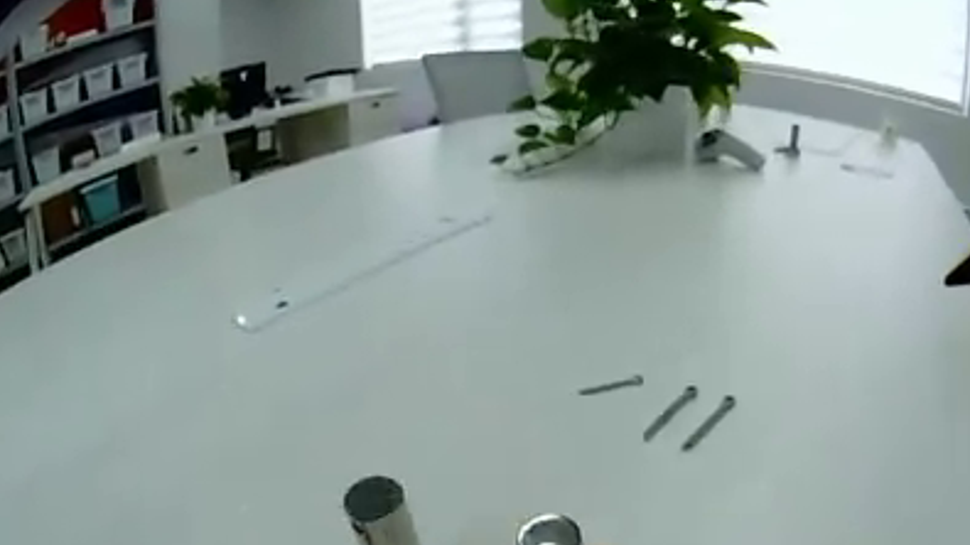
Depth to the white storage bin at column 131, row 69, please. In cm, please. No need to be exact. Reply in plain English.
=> The camera is separated from the white storage bin at column 131, row 69 by 315 cm.
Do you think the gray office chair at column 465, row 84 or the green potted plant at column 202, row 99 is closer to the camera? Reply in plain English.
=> Depth-wise, of the gray office chair at column 465, row 84 and the green potted plant at column 202, row 99, the nearer is the gray office chair.
